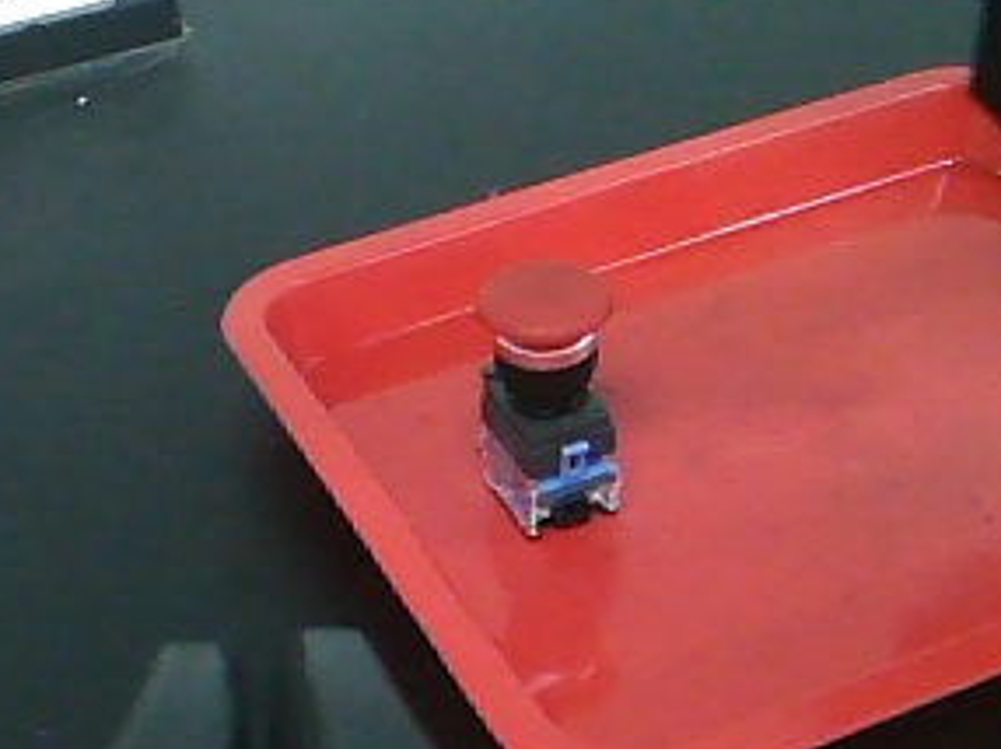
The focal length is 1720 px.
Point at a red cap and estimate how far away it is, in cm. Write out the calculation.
Location: (544, 309)
Edge pixels: (481, 316), (607, 316)
Size in the image = 607 − 481 = 126 px
Physical size ≈ 3.5 cm
Depth = focal length × physical size / size in the image = 1720 × 3.5 / 126 = 47.8 cm
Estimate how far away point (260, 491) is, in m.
0.55
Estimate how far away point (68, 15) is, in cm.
82.8
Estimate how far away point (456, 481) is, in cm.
54.3
